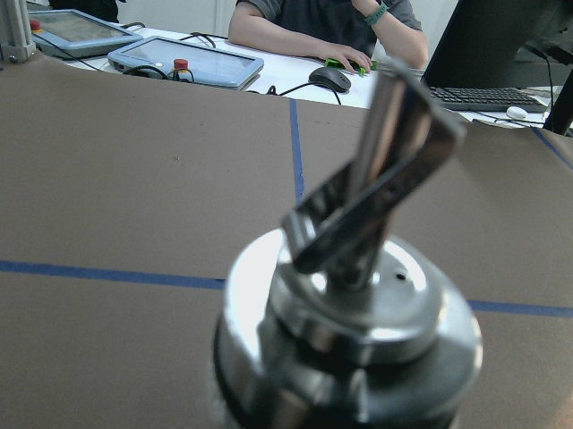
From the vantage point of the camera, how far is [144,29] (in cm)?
115.7

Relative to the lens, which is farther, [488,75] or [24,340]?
[488,75]

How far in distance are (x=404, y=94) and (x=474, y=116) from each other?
98.6 centimetres

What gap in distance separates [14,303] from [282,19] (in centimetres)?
120.5

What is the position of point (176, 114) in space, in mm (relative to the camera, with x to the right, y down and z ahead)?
(-140, -124, 523)

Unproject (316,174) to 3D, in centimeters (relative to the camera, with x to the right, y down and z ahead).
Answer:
(3.2, -4.3, 45.7)

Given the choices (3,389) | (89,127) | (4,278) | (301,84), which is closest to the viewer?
(3,389)

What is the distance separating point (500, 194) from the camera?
491 mm

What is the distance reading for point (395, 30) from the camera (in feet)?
3.857

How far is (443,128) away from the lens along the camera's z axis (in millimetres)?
149

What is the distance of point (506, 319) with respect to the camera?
322 millimetres

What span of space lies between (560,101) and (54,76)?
826 millimetres

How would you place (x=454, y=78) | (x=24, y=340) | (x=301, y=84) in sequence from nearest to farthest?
1. (x=24, y=340)
2. (x=454, y=78)
3. (x=301, y=84)

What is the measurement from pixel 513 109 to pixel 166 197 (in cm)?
100.8

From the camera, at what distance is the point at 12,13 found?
20.64 inches

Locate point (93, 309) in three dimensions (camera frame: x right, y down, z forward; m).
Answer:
(-0.125, 0.063, 0.268)

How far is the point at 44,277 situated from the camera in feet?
0.927

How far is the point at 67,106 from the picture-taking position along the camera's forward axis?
493 mm

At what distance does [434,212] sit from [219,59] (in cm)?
72.1

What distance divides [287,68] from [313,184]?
0.745m

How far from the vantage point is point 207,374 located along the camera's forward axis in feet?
0.802

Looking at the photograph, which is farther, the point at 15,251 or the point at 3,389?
the point at 15,251

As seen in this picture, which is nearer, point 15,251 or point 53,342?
point 53,342
